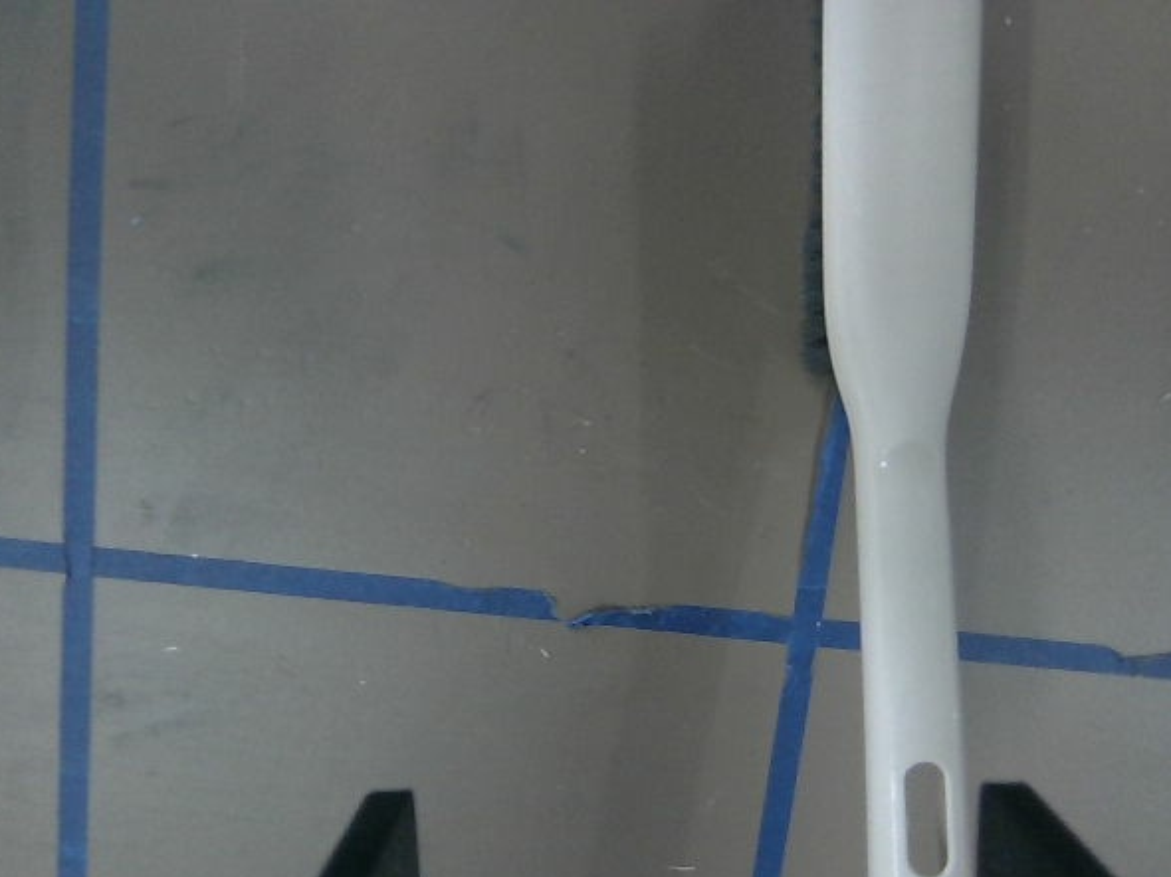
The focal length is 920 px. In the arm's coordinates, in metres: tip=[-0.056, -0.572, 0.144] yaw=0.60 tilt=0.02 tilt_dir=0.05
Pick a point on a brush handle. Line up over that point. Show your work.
Brush handle: pixel (900, 58)
Going straight down, the gripper lands at: (653, 606)
Error right in the image ≈ 0.060 m
Error up in the image ≈ 0.153 m
Image right, in the arm's axes = (cos(yaw), sin(yaw)) = (cos(0.60), sin(0.60)) = (0.825, 0.565)
Image up, in the arm's axes = (-sin(yaw), cos(yaw)) = (-0.565, 0.825)
Move = error right · image right + error up · image up = 0.060 · (0.825, 0.565) + 0.153 · (-0.565, 0.825) = (-0.037, 0.160) m
Goal = tip + move = (-0.056, -0.572) + (-0.037, 0.160) = (-0.093, -0.412) m
Distance to move = √((-0.037)² + 0.160²) = 0.164 m
Lined up before moving (within 0.02 m)? 0.164 ≥ 0.02, so no
